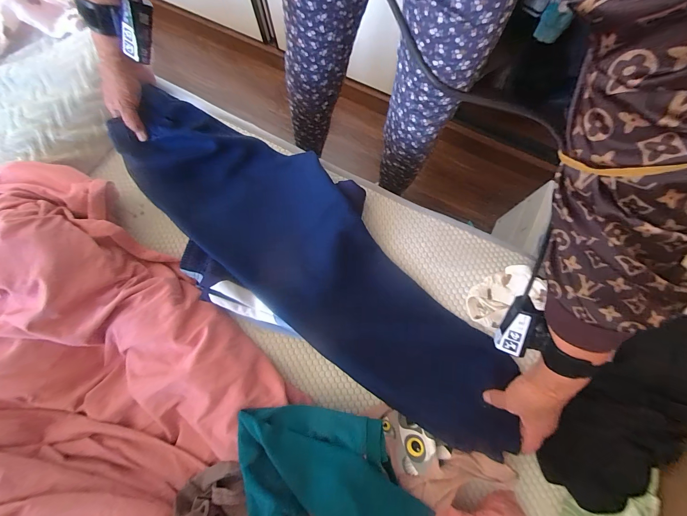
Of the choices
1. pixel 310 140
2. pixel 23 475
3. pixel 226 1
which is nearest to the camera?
pixel 23 475

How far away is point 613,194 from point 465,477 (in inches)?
17.08

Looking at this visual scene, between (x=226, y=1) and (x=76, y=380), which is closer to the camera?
(x=76, y=380)

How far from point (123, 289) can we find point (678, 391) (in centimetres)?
79.8

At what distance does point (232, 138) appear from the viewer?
55.5cm

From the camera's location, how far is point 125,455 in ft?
1.425

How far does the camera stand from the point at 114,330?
1.473ft

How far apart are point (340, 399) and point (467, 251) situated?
350 mm

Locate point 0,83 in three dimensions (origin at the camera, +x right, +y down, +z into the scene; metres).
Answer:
(-0.617, -0.313, 0.532)

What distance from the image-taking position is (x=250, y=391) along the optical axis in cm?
44.9

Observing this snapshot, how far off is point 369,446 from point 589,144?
0.418 meters

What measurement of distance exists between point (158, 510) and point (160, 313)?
270 mm

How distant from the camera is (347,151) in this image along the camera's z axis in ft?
3.999

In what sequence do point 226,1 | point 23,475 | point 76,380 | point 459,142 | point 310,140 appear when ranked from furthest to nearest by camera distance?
point 226,1 → point 459,142 → point 310,140 → point 76,380 → point 23,475

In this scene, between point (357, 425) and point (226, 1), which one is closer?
point (357, 425)

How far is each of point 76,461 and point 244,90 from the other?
1312mm

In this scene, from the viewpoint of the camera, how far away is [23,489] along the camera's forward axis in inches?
14.83

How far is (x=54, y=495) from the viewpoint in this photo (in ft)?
1.257

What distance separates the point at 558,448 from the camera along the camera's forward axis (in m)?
0.437

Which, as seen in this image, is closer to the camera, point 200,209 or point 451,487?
point 451,487

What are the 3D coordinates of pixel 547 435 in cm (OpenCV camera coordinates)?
(27.3, 23.7, 39.6)

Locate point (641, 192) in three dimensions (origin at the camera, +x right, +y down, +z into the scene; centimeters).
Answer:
(17.7, -3.9, 17.6)

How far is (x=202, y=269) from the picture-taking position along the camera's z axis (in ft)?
1.627
